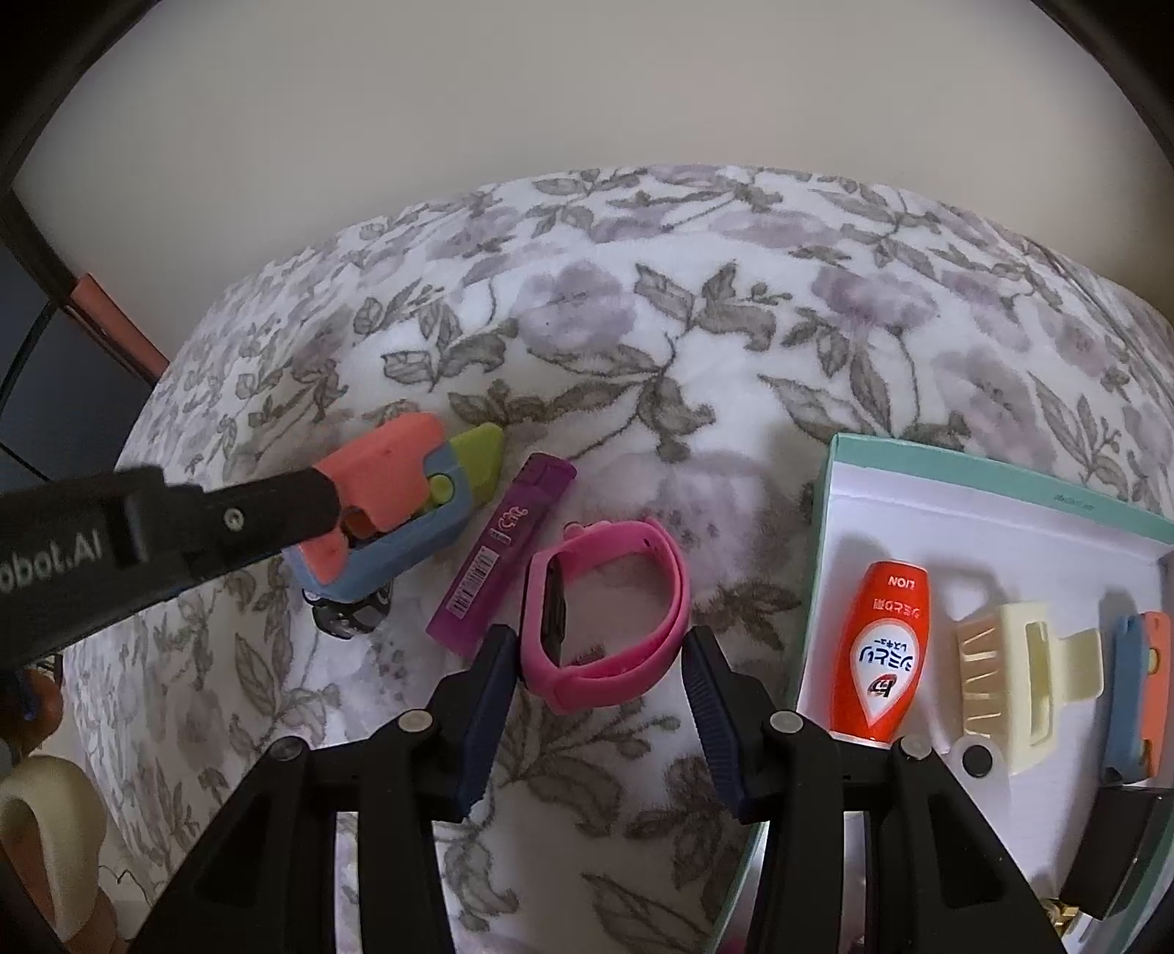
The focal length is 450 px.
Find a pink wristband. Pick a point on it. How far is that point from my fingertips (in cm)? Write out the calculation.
Where the fingertips would meet: at (598, 641), depth: about 12.9 cm
Pink wristband: at (621, 677), depth: about 11.0 cm
Ahead = object depth - fingertip depth = 11.0 - 12.9 = -1.9 cm
Right of the fingertips: about 0.6 cm
Down from the fingertips: about 0.4 cm
Total distance = sqrt(ahead^2 + right^2 + down^2) = sqrt((-1.9)^2 + 0.6^2 + 0.4^2) = 2.0 cm
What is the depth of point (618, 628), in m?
0.15
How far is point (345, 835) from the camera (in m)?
0.13
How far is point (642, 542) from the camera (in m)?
0.15
